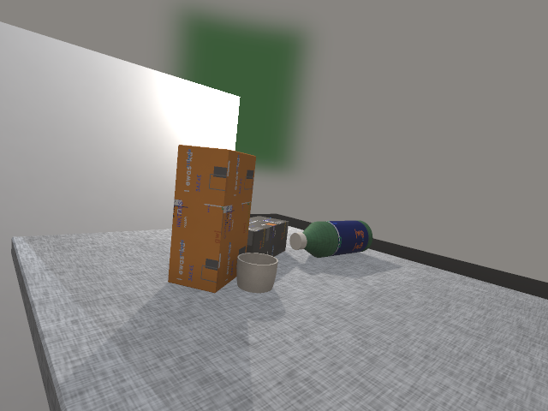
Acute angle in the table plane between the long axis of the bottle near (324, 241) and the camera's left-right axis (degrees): 40
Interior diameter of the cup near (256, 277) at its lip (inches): 1.9
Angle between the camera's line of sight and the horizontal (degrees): 6
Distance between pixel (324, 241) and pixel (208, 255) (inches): 9.7
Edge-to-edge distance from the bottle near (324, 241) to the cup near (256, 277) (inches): 4.7
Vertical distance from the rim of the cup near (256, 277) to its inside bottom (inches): 1.2
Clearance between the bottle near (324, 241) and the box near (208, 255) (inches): 4.5
